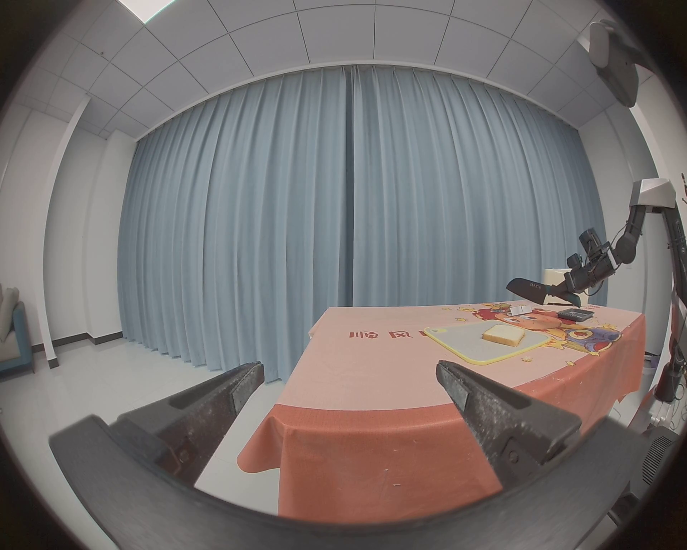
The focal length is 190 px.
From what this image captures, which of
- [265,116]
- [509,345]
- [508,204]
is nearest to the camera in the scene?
[509,345]

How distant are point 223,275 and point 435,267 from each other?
1560 mm

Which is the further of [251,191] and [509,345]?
[251,191]

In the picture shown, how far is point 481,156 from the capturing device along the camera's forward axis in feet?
3.66

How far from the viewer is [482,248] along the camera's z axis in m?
1.16

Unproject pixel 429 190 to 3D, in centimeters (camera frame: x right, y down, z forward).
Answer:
(60.8, -58.8, 117.5)

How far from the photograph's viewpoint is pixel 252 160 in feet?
4.21

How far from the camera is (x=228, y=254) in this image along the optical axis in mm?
1299

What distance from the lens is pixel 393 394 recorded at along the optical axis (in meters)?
0.20

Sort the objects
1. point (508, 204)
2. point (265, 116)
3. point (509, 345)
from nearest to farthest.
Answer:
point (509, 345) → point (508, 204) → point (265, 116)

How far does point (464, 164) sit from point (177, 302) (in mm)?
2694

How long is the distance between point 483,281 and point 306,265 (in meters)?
1.28

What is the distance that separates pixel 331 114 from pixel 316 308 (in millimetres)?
1528

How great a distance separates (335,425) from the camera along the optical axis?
0.15 meters

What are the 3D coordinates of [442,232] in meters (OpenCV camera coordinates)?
(0.671, -0.278, 1.155)

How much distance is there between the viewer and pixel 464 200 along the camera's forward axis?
1.14 meters

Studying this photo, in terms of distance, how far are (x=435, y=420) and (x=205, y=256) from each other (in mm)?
1718

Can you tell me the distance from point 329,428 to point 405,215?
127.3 cm

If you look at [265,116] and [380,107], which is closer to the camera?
[380,107]

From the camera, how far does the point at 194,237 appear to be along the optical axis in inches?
52.04

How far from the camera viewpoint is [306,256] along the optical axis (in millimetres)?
1236

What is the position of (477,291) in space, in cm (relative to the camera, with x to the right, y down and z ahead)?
(96.2, 12.6, 116.0)
